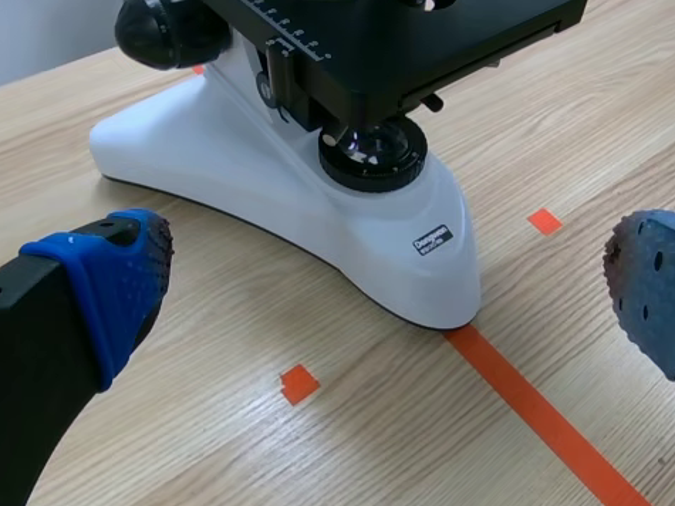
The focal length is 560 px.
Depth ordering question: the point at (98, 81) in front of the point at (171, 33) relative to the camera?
no

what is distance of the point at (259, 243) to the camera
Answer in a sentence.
Measured from the camera, the point at (259, 243) is 0.39 meters away.

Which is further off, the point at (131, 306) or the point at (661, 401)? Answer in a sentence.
When the point at (131, 306) and the point at (661, 401) are compared by camera distance, the farther is the point at (661, 401).

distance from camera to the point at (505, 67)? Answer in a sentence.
As far as I can tell, the point at (505, 67) is 0.53 meters from the camera.

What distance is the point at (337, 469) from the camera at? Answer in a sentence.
The range from the camera to the point at (337, 469) is 0.30 meters.

